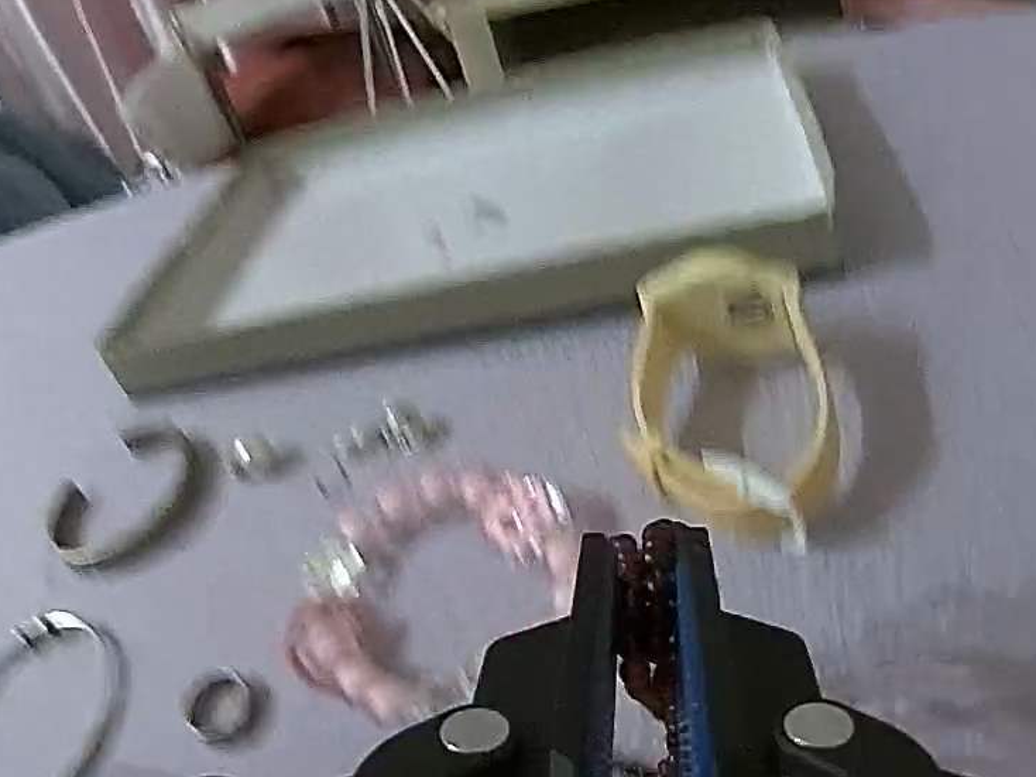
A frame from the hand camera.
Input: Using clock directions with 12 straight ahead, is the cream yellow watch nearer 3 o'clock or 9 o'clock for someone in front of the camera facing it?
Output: 9 o'clock
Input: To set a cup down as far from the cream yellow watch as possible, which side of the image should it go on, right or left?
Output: left
